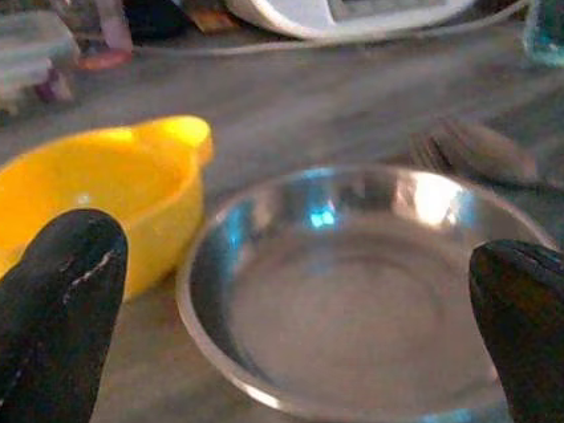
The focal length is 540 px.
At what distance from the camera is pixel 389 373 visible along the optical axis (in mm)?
213

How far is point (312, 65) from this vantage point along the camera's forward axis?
0.52 meters

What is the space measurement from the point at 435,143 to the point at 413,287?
145mm

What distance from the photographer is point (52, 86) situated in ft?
1.52

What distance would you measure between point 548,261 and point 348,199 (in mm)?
203

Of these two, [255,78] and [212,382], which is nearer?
[212,382]

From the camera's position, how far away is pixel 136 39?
1.997 feet

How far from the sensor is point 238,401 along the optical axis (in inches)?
8.14

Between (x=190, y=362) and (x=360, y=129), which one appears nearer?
(x=190, y=362)

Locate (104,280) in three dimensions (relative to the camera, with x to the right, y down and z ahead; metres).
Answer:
(-0.029, 0.011, 0.086)

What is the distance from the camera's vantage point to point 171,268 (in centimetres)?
25.0

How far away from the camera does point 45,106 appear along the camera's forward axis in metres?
0.47

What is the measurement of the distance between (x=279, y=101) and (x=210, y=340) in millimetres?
294

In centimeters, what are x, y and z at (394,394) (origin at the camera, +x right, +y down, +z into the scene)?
(4.3, 6.9, 20.4)

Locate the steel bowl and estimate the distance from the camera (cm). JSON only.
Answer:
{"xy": [344, 291], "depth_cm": 25.4}

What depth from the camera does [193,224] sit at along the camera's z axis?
0.815 ft

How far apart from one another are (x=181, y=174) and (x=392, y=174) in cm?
11.0

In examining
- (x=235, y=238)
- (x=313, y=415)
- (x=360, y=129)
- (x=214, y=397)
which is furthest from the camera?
(x=360, y=129)
